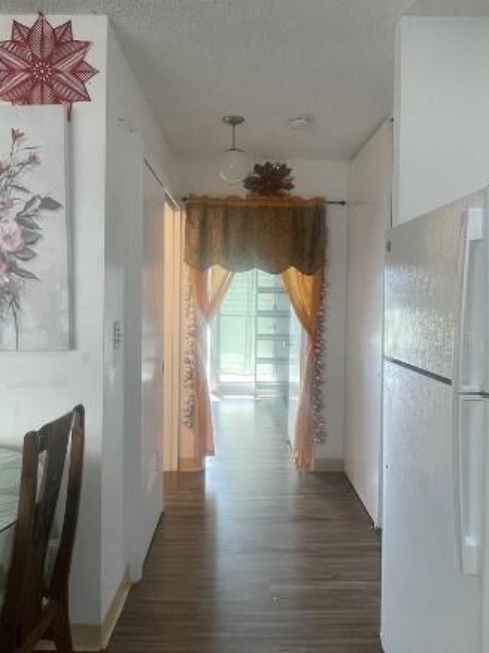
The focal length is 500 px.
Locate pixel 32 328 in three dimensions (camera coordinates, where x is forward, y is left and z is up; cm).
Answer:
(190, 81, -1)

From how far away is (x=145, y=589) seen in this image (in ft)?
7.78

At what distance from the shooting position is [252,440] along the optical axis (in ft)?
16.3

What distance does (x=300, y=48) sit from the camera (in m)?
2.12

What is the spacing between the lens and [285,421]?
217 inches

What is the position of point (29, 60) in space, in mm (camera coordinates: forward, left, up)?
(1865, 812, 1003)

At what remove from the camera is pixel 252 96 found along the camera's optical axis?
2654 mm

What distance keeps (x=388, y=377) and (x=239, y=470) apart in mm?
2485

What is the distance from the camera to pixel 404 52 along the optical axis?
1.91 metres

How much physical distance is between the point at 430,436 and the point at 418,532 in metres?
0.33

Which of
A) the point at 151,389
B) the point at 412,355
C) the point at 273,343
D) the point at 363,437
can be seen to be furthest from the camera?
the point at 273,343

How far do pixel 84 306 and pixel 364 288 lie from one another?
6.93 feet

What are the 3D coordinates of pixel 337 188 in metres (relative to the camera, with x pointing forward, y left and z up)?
(4.00, -0.74, 1.10)

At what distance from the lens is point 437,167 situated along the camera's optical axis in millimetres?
1901

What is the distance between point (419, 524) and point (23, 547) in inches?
43.8

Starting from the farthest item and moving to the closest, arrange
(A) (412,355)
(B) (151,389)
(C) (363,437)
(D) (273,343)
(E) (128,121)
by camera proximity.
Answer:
(D) (273,343) > (C) (363,437) > (B) (151,389) > (E) (128,121) > (A) (412,355)

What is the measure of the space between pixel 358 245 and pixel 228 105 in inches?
56.1

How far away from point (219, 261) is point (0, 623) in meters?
2.89

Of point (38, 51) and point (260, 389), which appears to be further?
point (260, 389)

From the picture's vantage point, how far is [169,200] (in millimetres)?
3510

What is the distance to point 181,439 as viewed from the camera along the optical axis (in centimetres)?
404

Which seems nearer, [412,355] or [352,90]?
[412,355]

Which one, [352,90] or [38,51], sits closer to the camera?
[38,51]
